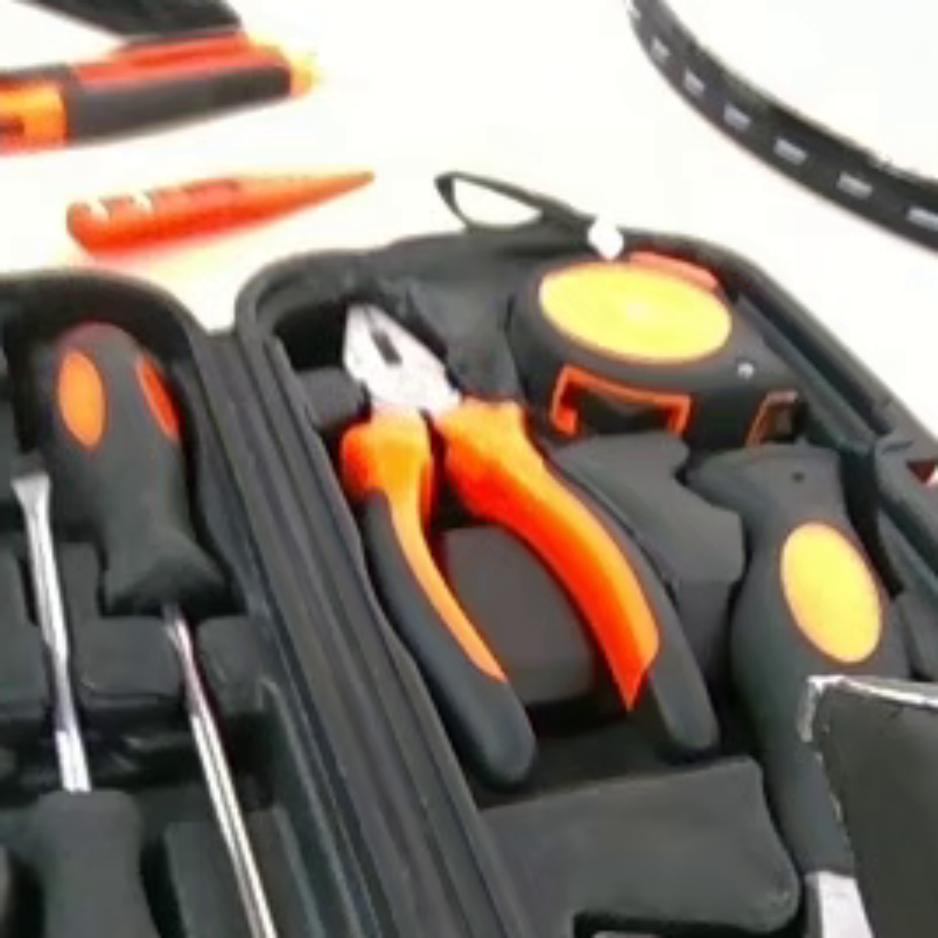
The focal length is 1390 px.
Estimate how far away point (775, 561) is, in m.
0.280
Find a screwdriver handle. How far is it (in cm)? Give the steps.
Location: (113, 418)
Opposite edges: (65, 484), (180, 454)
Apparent size = sqrt((180 - 65)^2 + (484 - 454)^2) = 119 px
Physical size ≈ 2.5 cm
Depth = focal length * physical size / apparent size = 1390 * 2.5 / 119 = 29.2 cm
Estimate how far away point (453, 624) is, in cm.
25.7
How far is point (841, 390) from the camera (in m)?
0.326
